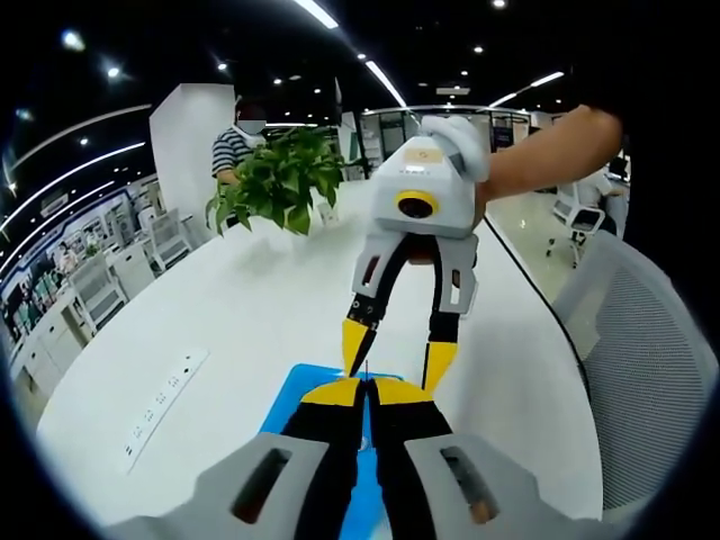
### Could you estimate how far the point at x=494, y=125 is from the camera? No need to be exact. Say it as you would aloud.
Four hundred forty-five centimetres.

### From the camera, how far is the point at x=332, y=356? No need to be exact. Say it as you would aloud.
Thirty-one centimetres.

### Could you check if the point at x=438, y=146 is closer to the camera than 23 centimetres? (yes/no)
Yes.

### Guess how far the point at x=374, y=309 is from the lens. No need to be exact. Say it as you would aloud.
Eighteen centimetres.

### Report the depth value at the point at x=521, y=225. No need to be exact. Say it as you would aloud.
Two hundred fifty-six centimetres.

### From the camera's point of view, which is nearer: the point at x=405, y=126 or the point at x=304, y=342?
The point at x=304, y=342.

